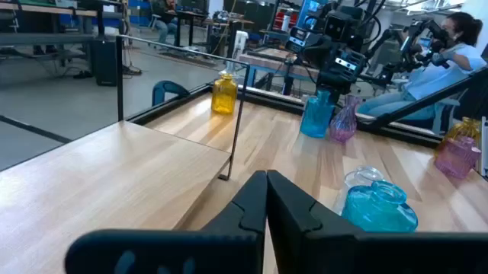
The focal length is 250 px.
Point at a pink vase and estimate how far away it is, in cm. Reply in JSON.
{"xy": [343, 125], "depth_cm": 58.3}
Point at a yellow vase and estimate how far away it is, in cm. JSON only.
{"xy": [224, 96], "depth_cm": 63.3}
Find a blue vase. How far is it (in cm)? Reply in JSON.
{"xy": [377, 210], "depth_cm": 24.1}
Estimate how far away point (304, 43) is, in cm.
55.7
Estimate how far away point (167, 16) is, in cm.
473.6
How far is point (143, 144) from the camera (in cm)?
35.7
